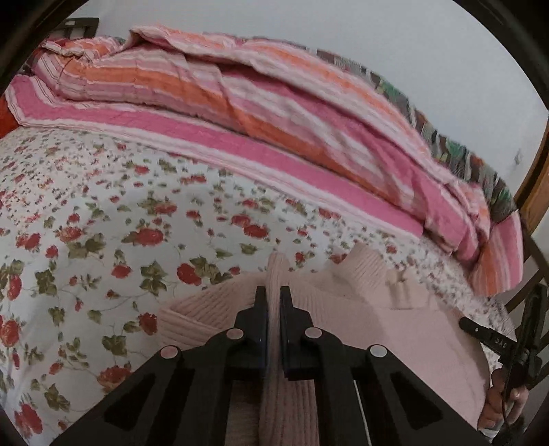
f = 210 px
From the look of it, point (167, 332) is 99 mm from the camera.
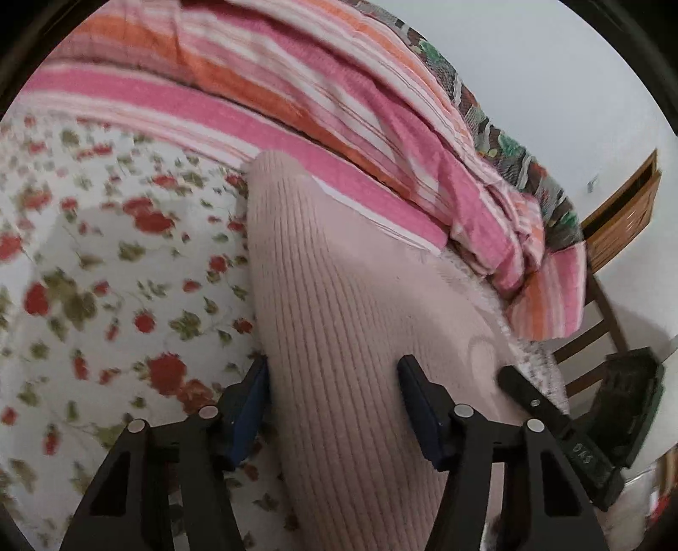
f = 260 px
From the look of it, point (361, 377) is 100 mm from the camera.
